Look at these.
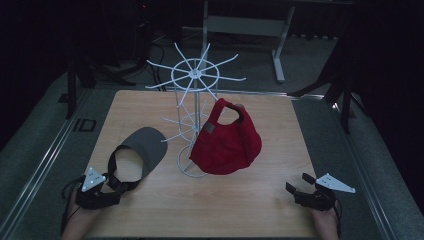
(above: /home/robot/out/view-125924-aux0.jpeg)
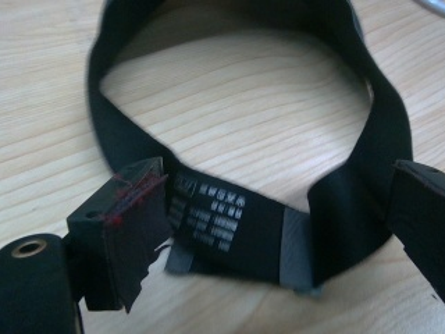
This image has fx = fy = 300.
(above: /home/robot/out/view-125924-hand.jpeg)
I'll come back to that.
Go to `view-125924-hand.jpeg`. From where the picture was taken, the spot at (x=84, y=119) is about 17.2 cm away.
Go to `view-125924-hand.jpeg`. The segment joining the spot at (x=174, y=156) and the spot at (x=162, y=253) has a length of 4.5 cm.
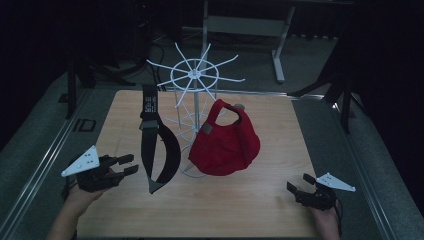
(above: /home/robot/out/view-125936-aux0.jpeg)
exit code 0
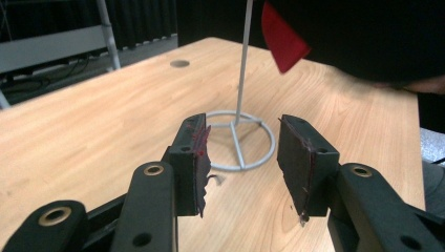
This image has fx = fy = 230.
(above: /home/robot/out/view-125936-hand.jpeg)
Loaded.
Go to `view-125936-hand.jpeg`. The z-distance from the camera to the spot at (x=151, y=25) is 248.6 cm.
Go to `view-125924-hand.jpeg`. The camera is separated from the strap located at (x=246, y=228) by 11.2 cm.
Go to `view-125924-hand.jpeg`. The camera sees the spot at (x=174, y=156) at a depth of 14.1 cm.
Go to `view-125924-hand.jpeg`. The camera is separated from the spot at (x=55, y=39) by 21.6 cm.
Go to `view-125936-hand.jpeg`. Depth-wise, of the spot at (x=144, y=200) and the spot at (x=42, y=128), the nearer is the spot at (x=144, y=200).
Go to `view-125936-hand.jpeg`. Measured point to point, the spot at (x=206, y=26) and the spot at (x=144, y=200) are 169.2 cm apart.
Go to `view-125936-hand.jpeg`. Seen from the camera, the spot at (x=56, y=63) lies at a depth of 190.5 cm.
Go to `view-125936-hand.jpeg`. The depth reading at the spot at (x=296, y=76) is 55.4 cm.
